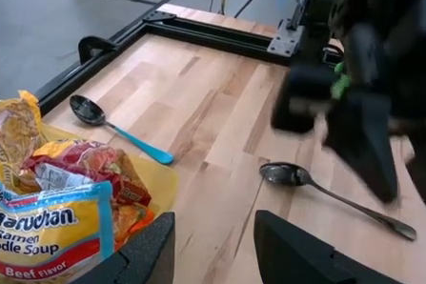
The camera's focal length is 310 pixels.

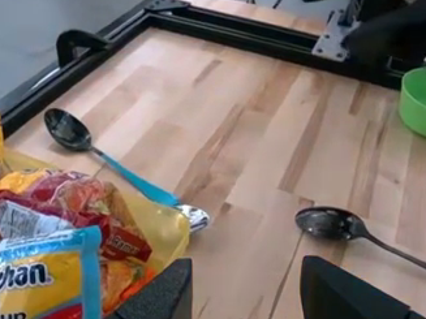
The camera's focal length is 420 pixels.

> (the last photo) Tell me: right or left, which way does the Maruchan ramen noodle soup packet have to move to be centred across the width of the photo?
right
